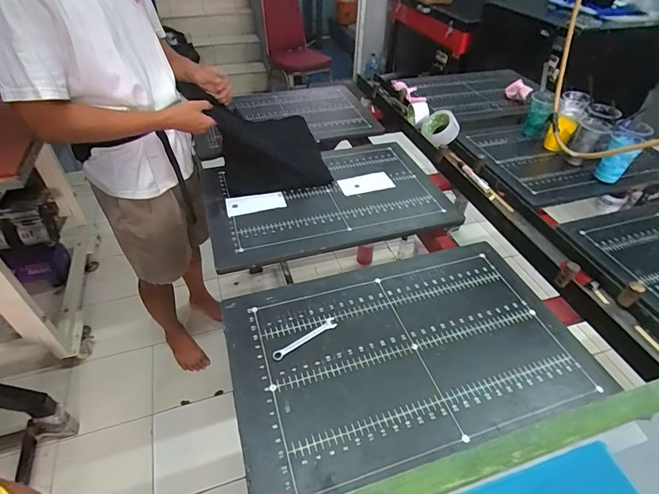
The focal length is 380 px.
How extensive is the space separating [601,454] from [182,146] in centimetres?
111.3

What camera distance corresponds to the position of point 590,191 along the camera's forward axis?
1.070 m

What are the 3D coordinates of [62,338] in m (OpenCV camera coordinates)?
(-1.034, 0.353, 1.466)

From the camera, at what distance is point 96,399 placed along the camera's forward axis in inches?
61.03

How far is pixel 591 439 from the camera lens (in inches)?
19.29

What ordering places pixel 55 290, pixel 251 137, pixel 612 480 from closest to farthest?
pixel 612 480 → pixel 251 137 → pixel 55 290

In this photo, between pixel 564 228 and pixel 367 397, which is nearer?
pixel 367 397

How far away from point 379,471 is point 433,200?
670mm

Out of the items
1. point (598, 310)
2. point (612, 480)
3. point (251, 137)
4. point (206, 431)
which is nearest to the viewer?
point (612, 480)

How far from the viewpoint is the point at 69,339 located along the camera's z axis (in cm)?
152.3

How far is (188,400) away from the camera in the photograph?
4.938 feet

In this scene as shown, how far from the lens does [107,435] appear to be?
4.666ft

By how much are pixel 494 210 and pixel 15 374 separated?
1979 millimetres

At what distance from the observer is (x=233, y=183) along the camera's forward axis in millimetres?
1091

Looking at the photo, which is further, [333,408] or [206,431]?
[206,431]

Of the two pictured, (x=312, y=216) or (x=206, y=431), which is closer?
(x=312, y=216)

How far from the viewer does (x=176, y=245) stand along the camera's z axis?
1.153 m

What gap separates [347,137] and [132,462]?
138.6 centimetres

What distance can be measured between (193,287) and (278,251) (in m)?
0.982

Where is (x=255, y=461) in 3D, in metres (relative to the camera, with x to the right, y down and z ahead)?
(-0.103, 0.298, 0.525)

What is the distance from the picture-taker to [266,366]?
62.7 centimetres

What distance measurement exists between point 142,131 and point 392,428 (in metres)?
0.875

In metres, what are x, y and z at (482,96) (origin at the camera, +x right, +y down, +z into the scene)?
(0.622, -0.611, 1.541)
